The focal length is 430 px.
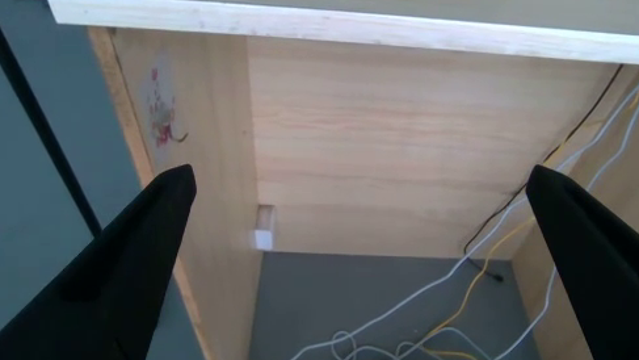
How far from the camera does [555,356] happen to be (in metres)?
1.04

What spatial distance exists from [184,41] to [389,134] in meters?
0.58

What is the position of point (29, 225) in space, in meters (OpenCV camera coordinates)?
(-0.810, 0.128, 1.279)

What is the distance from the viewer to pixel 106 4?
23.9cm

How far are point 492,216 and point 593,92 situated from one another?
0.39 metres

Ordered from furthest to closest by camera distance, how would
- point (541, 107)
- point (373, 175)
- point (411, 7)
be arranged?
point (373, 175), point (541, 107), point (411, 7)

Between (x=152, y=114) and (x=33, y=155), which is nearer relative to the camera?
(x=152, y=114)

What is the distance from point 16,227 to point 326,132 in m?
0.95

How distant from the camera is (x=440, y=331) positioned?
111.9cm

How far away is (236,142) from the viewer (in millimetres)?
747

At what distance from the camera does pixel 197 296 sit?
1.755ft

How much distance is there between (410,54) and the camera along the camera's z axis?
81.6 cm

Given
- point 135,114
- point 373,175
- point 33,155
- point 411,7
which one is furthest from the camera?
point 33,155

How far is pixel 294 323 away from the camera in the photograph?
44.13 inches

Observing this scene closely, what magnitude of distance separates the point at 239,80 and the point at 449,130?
454 millimetres

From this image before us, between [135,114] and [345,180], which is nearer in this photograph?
[135,114]

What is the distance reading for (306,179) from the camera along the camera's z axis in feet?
3.42

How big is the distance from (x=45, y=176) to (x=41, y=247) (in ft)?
0.82

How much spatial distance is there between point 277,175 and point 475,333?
0.65 meters

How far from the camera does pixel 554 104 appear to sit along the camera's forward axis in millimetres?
888

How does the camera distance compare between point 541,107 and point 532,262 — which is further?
point 532,262

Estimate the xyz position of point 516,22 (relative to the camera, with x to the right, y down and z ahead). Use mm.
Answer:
(105, -83, 238)

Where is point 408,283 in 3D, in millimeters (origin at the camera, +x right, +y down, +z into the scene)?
(247, 285, 1207)
